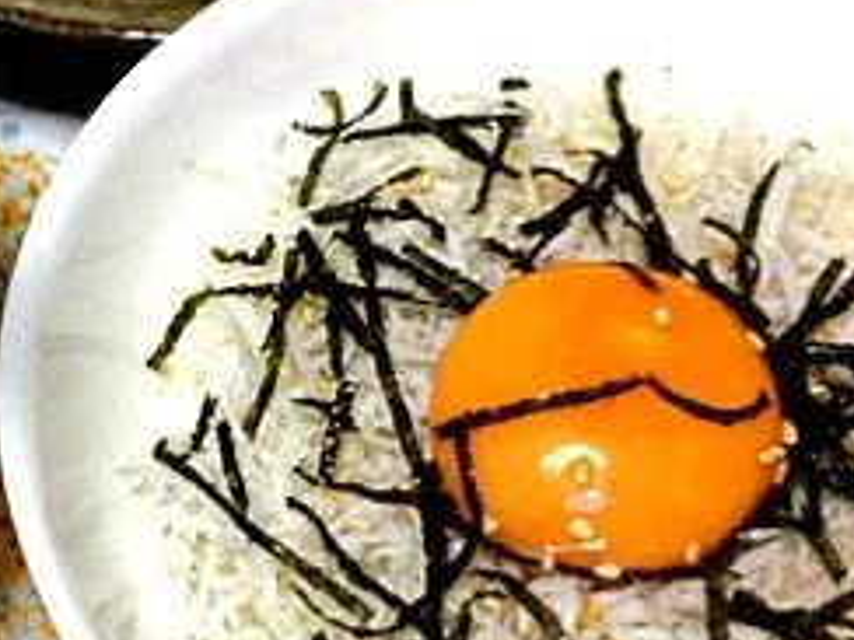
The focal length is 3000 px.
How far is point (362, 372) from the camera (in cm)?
37.1
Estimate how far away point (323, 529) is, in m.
0.358
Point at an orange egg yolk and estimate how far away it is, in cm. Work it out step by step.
Location: (614, 438)
Edge pixels: (435, 386), (782, 449)
Apparent size = sqrt((782 - 435)^2 + (449 - 386)^2) = 353 px
True size: about 4.1 cm
Depth = focal length * true size / apparent size = 3000 * 4.1 / 353 = 34.8 cm
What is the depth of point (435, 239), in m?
0.382
